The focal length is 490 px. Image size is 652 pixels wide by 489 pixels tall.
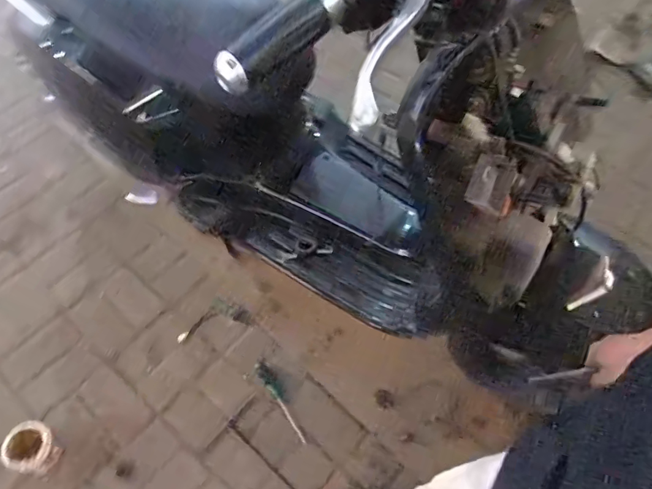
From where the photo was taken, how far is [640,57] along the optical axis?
5.271 ft

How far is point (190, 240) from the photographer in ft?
4.844

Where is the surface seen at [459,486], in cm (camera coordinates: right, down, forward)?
(17.9, 32.3, 65.2)

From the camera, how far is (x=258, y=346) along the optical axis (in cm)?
131.8

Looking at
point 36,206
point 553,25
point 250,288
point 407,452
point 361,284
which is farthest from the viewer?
point 36,206

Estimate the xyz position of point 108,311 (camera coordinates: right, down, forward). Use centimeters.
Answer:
(-62.7, 19.3, 143.6)

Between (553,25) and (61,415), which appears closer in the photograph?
(553,25)

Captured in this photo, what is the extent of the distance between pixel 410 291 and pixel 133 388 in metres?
0.786

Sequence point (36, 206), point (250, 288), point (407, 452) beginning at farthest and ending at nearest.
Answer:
point (36, 206), point (250, 288), point (407, 452)

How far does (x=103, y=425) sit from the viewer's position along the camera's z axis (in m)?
1.260

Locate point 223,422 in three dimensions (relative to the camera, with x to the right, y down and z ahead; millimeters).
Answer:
(-257, 448, 1246)

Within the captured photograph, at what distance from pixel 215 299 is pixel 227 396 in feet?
0.949

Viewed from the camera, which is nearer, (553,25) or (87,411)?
(553,25)

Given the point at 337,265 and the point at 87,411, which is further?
the point at 87,411

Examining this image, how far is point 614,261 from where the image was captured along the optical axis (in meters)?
0.847

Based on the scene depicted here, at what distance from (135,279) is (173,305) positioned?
14.2 centimetres

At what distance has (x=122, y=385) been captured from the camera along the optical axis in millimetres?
1299

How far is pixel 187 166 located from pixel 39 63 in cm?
33.0

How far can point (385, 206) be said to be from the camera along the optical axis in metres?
1.074

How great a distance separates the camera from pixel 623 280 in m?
0.851

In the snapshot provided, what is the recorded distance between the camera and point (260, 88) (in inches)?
40.89

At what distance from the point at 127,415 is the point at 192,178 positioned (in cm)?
64.7

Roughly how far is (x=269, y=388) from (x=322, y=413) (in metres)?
0.149
